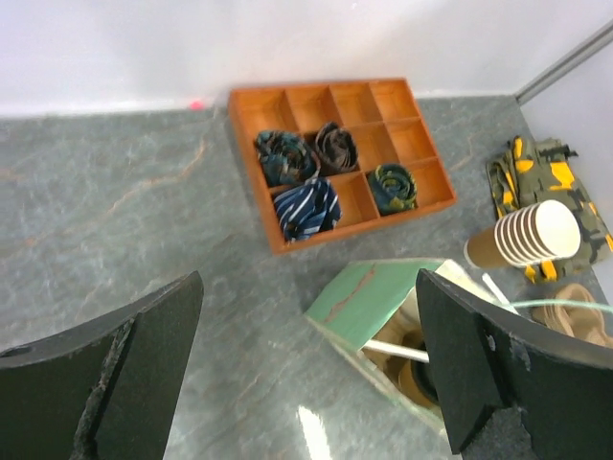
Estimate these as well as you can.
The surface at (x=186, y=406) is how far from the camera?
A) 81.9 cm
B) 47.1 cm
B) 47.1 cm
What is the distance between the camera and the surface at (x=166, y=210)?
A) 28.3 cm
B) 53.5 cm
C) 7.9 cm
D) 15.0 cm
B) 53.5 cm
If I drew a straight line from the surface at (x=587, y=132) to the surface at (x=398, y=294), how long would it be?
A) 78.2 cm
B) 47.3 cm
A) 78.2 cm
